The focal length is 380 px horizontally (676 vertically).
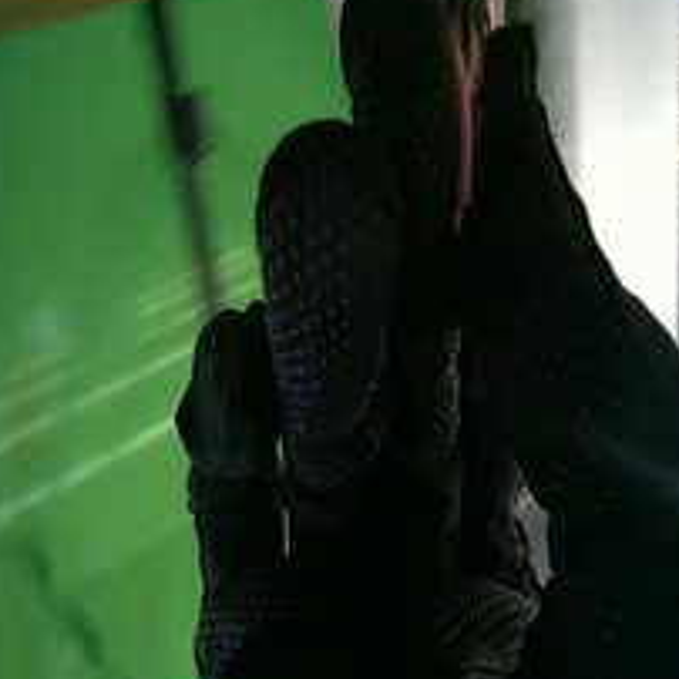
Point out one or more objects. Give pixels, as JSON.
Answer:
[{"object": "thin pinkish flower stem", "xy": [465, 136]}]

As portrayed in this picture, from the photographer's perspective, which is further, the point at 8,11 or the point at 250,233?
the point at 250,233

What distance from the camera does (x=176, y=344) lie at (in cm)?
112.4

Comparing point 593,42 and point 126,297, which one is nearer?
point 126,297

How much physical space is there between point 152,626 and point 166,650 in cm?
6.5

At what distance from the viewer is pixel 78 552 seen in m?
1.12

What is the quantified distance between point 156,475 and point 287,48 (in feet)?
2.63

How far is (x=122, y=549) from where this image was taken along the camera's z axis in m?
1.15

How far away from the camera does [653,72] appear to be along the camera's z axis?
174.5 cm

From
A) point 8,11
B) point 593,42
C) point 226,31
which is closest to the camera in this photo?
point 8,11

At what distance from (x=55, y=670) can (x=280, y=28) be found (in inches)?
48.38

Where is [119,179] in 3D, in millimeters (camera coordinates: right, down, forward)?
(-583, -238, 1032)

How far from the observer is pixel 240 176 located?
1066mm

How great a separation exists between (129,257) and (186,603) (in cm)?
63.1

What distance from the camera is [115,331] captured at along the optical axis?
3.520 ft

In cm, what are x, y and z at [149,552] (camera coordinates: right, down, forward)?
(-57.9, 36.7, 117.5)

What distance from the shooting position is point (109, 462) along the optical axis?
1.11 m

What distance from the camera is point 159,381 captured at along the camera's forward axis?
112.2cm
